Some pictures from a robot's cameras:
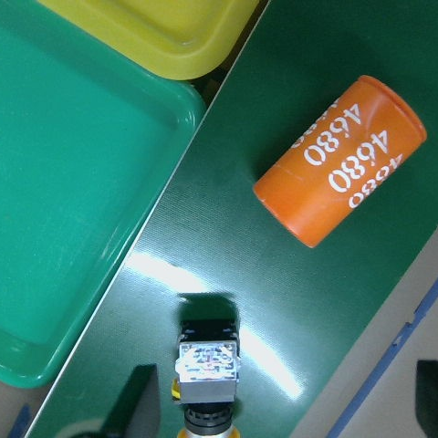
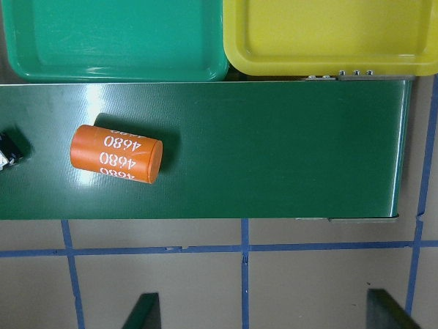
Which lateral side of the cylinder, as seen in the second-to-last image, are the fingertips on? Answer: left
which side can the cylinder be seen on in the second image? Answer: left
